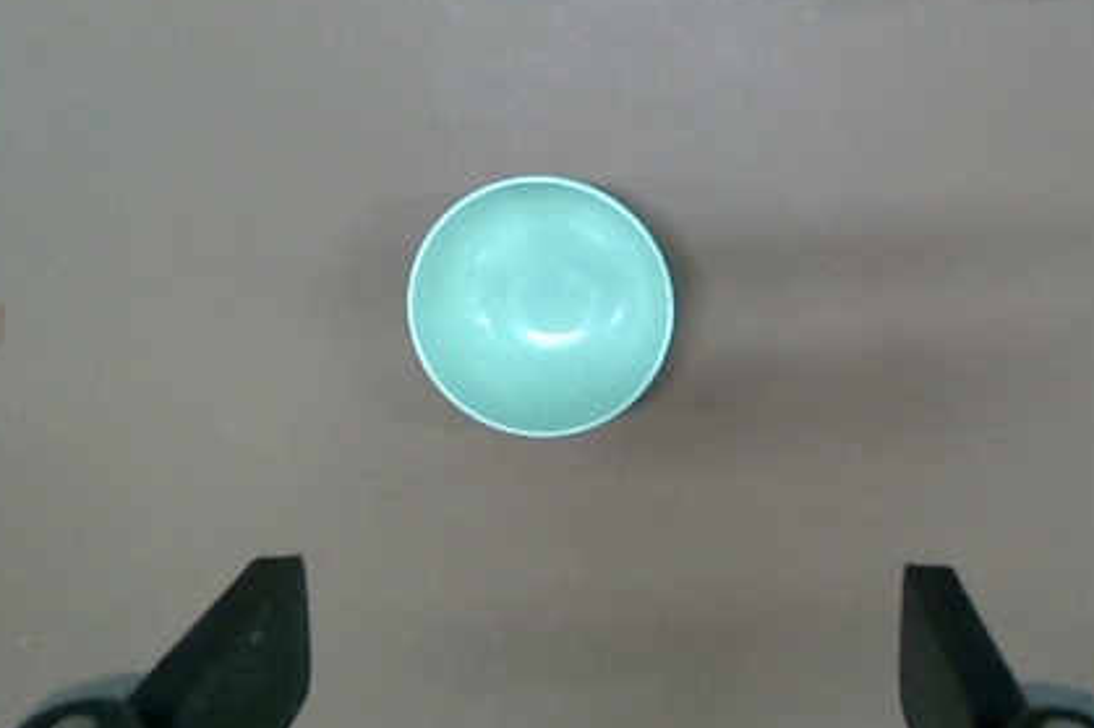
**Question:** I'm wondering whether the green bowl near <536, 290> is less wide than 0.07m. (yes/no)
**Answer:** No

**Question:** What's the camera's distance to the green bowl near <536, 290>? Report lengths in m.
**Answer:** ~0.564m

